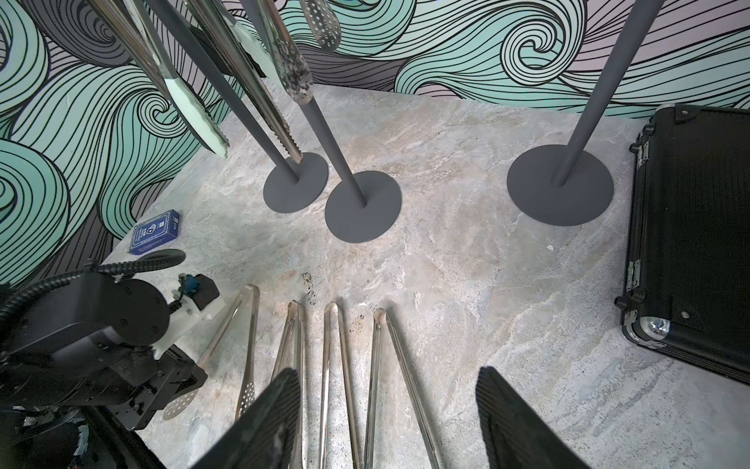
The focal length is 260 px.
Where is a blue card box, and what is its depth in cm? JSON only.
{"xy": [154, 231], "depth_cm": 53.5}
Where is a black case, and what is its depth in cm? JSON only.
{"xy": [690, 227], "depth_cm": 29.0}
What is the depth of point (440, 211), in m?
0.434
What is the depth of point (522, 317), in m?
0.338
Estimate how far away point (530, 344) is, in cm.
32.3
